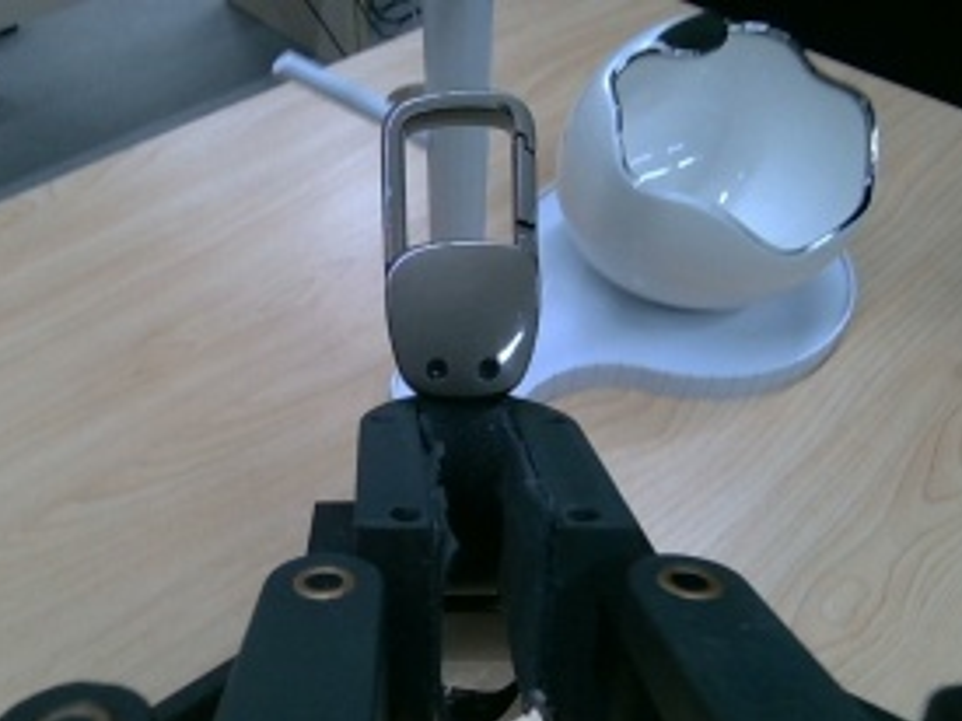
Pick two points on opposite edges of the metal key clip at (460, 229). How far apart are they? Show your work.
True size ≈ 5.0 cm
Edges: (460, 92), (460, 397)
Size in pixels = 397 - 92 = 305 px
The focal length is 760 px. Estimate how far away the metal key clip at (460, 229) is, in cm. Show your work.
Distance = focal length · true size / size in pixels = 760 · 5.0 / 305 = 12.5 cm
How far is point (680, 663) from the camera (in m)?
0.06
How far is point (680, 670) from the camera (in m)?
0.06
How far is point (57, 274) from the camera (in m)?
0.42
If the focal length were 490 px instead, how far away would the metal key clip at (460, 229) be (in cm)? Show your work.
Distance = focal length · true size / size in pixels = 490 · 5.0 / 305 = 8.0 cm
